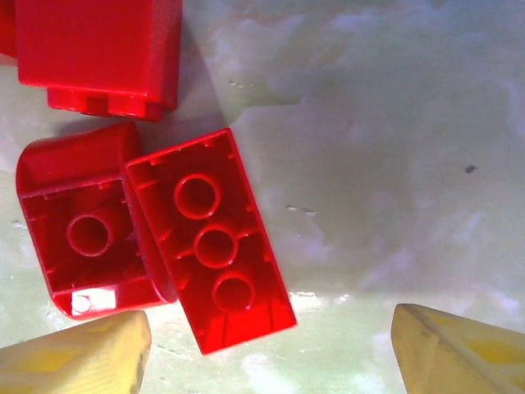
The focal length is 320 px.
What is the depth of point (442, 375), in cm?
6.8
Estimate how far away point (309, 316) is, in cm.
12.4
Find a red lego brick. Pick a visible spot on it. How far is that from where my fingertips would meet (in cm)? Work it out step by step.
Where the fingertips would meet: pixel (270, 322), depth ≈ 9.3 cm
Red lego brick: pixel (192, 188), depth ≈ 9.6 cm
Ahead = object depth - fingertip depth = 9.6 - 9.3 = 0.3 cm
Right of the fingertips ≈ -2.3 cm
Down from the fingertips ≈ -3.9 cm
Distance = sqrt(ahead^2 + right^2 + down^2) = sqrt(0.3^2 + (-2.3)^2 + (-3.9)^2) = 4.5 cm
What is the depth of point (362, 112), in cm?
11.2
